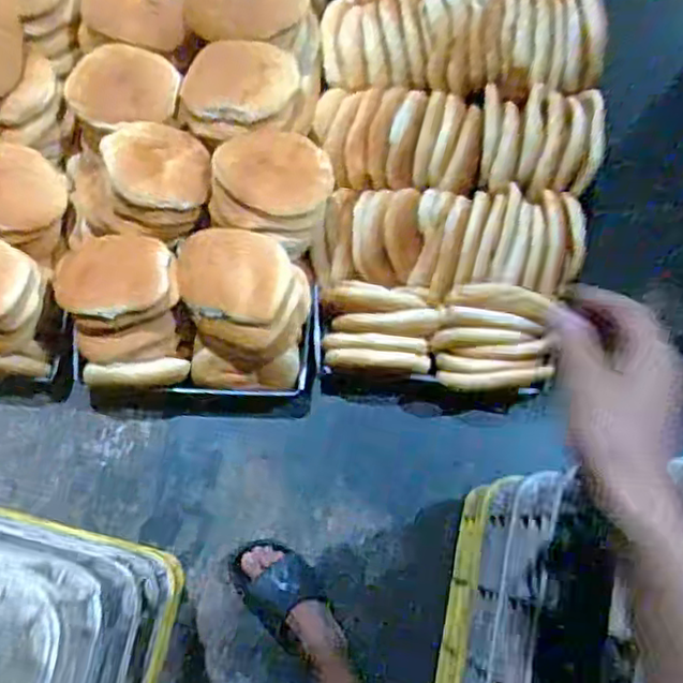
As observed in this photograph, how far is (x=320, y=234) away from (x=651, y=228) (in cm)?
47.2

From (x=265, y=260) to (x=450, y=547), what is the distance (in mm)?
531

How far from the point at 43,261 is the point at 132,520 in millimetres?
434

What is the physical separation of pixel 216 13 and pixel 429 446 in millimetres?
729

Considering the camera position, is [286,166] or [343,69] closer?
[286,166]

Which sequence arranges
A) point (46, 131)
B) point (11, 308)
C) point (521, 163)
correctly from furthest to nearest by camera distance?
point (521, 163)
point (46, 131)
point (11, 308)

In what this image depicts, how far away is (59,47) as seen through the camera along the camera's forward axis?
42.13 inches

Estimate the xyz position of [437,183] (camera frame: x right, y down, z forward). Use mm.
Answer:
(142, -237, 1180)

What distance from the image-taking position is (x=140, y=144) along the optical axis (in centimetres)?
99.5

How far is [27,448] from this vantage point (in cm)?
108.0

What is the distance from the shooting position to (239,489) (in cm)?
109.9

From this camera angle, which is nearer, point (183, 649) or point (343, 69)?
point (183, 649)

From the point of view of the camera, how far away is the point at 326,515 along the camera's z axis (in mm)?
1107

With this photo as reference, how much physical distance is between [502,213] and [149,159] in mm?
524

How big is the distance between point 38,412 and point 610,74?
47.55 inches

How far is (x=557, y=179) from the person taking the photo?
1160 mm

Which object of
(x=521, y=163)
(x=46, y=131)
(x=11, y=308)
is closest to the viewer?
(x=11, y=308)

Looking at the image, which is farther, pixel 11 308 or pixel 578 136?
pixel 578 136

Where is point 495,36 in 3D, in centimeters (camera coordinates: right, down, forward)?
(22.7, -45.7, 121.6)

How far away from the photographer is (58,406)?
110.3 cm

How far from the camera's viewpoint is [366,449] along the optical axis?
3.732 ft

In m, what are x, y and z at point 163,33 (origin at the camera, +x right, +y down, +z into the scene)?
(-0.276, -0.461, 1.122)

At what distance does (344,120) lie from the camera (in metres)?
1.189
